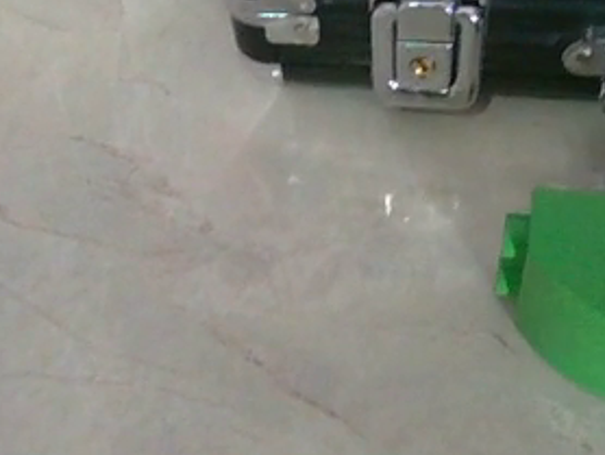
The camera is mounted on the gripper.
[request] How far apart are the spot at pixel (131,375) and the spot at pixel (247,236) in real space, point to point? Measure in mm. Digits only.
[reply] 44
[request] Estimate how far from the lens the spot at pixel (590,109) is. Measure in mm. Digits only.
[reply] 225
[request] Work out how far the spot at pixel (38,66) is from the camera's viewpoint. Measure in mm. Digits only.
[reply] 259
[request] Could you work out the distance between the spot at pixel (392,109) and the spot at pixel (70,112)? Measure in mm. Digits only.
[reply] 93
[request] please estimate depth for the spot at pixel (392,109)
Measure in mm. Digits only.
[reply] 232
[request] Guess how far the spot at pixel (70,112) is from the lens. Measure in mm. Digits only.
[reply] 246
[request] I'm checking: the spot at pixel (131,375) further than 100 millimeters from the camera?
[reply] Yep.
